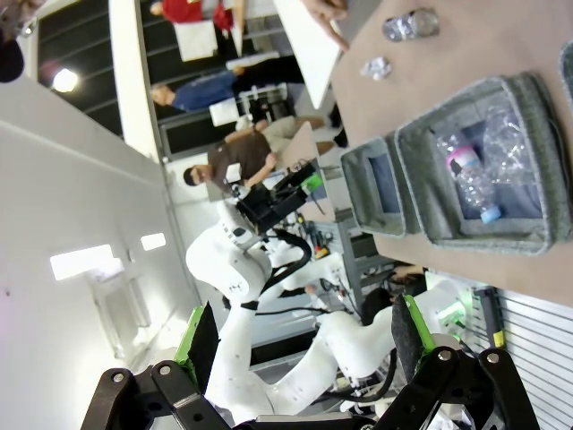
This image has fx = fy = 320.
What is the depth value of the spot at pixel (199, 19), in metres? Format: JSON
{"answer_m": 3.682}

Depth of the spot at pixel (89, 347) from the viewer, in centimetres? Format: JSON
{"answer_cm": 204.1}

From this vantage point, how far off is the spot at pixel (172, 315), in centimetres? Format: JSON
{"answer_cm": 424.3}

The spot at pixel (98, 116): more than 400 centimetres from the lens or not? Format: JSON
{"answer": true}

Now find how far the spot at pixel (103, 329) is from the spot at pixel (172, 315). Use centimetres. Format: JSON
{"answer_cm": 193.8}

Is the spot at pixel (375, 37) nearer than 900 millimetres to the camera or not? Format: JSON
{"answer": true}

